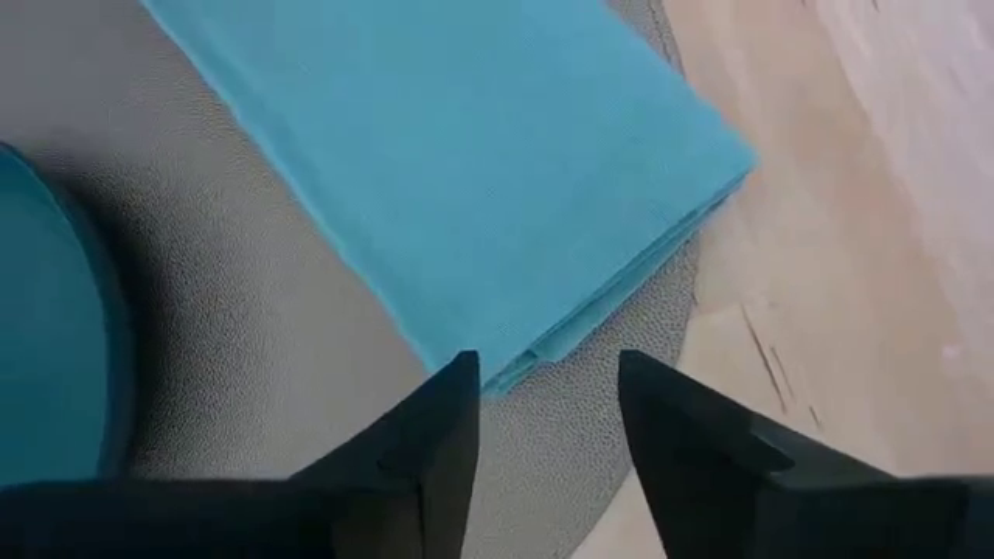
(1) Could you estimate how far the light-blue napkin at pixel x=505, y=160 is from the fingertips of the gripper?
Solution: 8.3 cm.
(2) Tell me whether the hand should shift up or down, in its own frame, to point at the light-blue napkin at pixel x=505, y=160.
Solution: Up.
